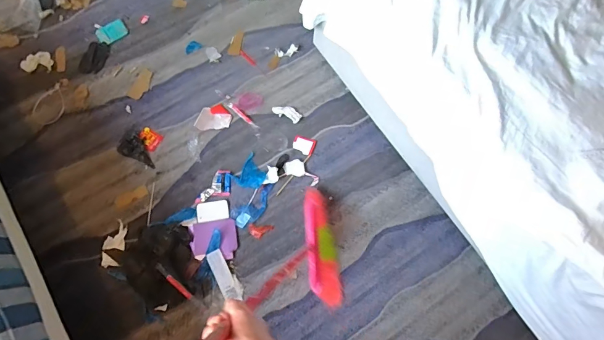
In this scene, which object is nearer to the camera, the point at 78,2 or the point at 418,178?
the point at 418,178

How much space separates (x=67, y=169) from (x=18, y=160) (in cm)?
15.1

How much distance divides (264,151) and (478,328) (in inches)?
34.39

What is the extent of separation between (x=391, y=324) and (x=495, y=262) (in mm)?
352

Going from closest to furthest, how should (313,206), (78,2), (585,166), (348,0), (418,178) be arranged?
(585,166), (348,0), (313,206), (418,178), (78,2)

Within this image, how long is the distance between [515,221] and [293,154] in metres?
0.674

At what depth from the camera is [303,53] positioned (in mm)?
1363

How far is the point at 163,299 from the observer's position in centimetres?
107.6

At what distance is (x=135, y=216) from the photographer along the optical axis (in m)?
1.155

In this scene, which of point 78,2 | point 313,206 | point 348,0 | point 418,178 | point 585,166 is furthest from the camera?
point 78,2

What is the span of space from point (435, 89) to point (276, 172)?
1.830 ft

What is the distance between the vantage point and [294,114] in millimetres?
1283

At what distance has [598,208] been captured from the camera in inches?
28.52

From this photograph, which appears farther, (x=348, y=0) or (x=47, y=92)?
(x=47, y=92)

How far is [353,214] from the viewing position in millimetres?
1204

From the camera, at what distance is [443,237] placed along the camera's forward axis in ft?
3.891

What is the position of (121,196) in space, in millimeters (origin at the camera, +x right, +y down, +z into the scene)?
(-579, 84, 1170)

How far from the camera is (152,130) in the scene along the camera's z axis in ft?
4.065

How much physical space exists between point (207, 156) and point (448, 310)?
2.979 feet

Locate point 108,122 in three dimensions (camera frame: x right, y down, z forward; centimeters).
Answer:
(-65.9, -16.3, 123.9)

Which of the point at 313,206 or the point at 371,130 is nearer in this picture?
the point at 313,206

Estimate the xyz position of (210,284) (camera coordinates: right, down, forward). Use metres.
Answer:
(-0.279, 0.347, 1.108)

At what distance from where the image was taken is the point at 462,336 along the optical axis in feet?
3.646
